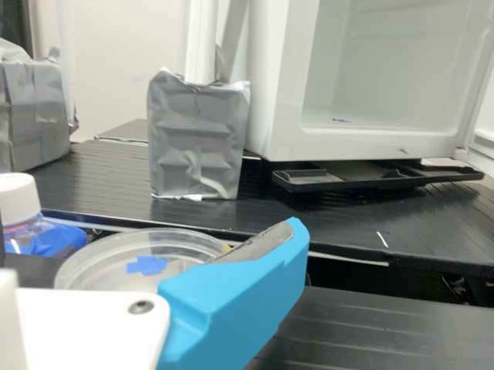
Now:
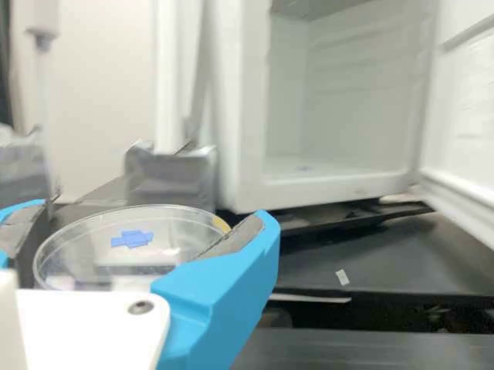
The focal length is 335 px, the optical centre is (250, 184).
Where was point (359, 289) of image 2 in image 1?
[399, 253]
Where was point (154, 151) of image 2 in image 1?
[184, 80]
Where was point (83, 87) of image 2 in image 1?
[104, 18]
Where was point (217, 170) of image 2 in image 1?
[249, 111]
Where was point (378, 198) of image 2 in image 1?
[420, 159]
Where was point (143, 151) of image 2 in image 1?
[173, 78]
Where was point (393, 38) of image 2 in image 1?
out of view
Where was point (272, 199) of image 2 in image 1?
[307, 149]
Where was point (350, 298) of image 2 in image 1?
[387, 263]
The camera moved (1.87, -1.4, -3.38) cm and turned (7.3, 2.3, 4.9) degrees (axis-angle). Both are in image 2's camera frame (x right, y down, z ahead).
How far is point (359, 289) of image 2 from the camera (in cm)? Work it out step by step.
Match in image 1: (399, 253)
Lens distortion: small
With the camera's turn undone = (399, 253) rotated by (-7.3, -2.3, -4.9) degrees = (395, 284)
Shift in x = 395 - 359 = 36 px
Pixels from centre = 395 - 250 = 145 px
Depth = (focal length * move right - pixels from centre * move ahead) / shift = (335 * 1.87 - 145 * (-3.38)) / 36 = (626.45 - (-490.1)) / 36 = 1116.55 / 36 = 31.0 cm
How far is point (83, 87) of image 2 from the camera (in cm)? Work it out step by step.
Match in image 1: (104, 18)
Lens distortion: small
With the camera's turn undone = (104, 18) rotated by (-7.3, -2.3, -4.9) degrees = (84, 79)
Shift in y = 79 - 87 = -8 px, too small to triangulate
Depth ~ 103.5 cm
